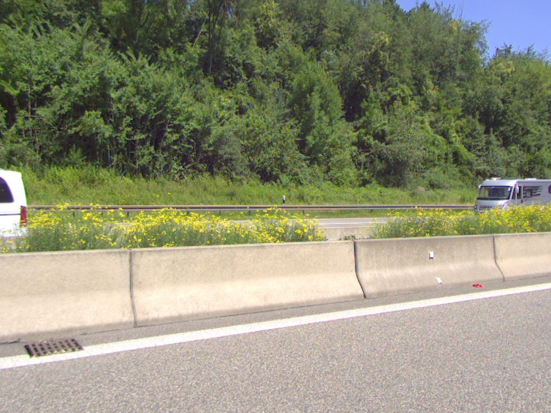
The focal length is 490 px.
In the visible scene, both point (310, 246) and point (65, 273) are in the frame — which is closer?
point (65, 273)

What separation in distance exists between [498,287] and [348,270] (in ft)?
9.02

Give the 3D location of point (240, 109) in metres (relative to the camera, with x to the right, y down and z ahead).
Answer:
(-3.26, -8.48, 44.72)

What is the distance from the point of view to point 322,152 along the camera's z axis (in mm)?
46171

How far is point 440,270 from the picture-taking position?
865cm

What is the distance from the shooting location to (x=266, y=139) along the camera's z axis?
41.0 metres

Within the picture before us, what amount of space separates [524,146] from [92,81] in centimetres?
5352

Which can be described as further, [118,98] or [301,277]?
[118,98]

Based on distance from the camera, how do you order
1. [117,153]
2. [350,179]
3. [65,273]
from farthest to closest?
[350,179]
[117,153]
[65,273]

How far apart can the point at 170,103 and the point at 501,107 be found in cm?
4664

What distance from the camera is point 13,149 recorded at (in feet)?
97.0

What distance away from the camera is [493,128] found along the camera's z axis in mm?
64414

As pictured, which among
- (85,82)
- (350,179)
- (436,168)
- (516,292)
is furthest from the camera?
(436,168)

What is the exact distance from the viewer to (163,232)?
6704mm

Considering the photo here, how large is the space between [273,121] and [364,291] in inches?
1361

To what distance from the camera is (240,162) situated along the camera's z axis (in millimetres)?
36560

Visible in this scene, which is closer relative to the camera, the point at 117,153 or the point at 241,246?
the point at 241,246

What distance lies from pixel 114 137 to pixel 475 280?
29757 millimetres

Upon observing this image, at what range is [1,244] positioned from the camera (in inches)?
225

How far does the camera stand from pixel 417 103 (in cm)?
6151

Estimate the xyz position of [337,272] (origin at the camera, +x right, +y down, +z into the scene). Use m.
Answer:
(0.89, 0.93, 7.38)

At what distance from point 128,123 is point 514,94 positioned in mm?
56805

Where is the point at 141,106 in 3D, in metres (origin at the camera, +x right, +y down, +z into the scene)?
(-8.71, -6.25, 31.30)
